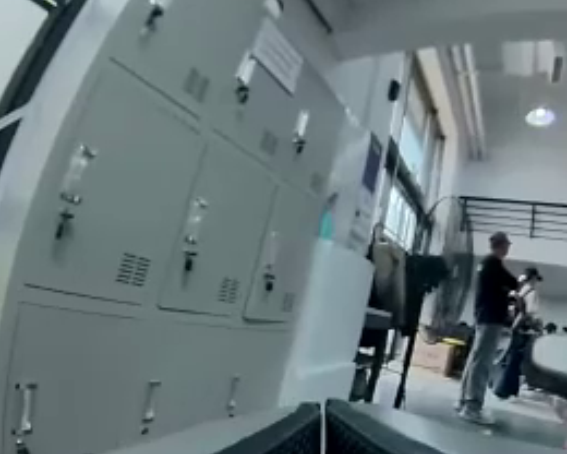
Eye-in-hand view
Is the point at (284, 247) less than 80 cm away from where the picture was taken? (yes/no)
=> No.
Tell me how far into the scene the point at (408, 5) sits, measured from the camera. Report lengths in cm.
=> 167.5 cm.
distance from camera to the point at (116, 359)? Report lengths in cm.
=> 63.9 cm.
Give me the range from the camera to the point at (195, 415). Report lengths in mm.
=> 815 mm.
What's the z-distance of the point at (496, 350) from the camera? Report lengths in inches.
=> 95.0 in.
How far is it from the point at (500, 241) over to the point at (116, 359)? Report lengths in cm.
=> 309.2 cm.
